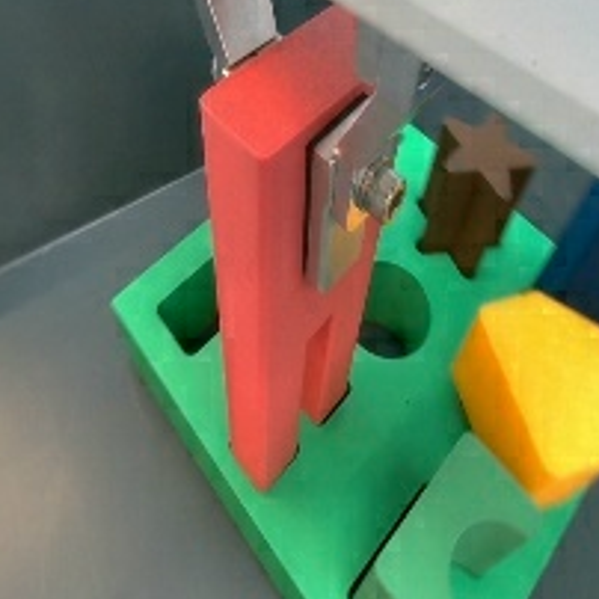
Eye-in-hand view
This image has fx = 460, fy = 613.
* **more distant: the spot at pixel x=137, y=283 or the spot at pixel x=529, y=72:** spot at pixel x=137, y=283
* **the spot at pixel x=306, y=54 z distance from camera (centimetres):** 12
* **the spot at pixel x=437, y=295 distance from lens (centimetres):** 28
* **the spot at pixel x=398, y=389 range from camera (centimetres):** 25
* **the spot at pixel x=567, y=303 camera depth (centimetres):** 24
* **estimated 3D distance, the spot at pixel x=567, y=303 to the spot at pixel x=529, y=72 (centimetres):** 20
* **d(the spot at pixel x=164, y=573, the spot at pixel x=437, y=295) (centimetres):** 20
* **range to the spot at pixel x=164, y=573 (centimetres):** 25
